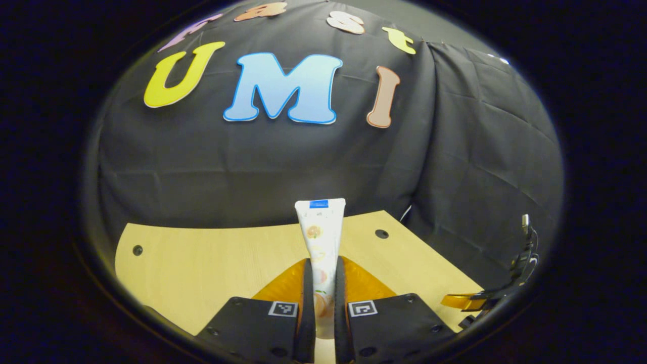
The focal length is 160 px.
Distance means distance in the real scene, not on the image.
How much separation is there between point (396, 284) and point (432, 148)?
765 mm

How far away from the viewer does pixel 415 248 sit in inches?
20.68

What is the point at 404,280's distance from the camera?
14.83 inches

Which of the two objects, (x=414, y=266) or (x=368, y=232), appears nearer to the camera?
(x=414, y=266)

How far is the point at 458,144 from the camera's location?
23.13 inches

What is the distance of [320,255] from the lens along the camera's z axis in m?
0.116

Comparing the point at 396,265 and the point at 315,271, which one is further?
the point at 396,265

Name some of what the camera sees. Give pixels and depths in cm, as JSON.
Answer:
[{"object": "wooden desktop", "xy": [212, 263], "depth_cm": 31.6}, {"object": "white toothpaste tube", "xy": [321, 227], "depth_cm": 11.8}]

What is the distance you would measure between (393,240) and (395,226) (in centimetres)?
11.2

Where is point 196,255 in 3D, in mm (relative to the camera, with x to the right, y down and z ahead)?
(-371, 233, 313)

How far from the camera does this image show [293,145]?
1.691 ft

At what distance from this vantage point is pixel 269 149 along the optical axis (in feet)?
1.598

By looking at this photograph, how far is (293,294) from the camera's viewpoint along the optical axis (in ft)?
0.244

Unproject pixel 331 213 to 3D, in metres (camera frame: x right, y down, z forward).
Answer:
(0.005, 0.025, 0.119)

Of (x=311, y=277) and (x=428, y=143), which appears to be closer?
(x=311, y=277)

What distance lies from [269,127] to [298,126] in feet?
0.321

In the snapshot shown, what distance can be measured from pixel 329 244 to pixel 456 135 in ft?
2.926

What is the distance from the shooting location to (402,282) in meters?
0.367
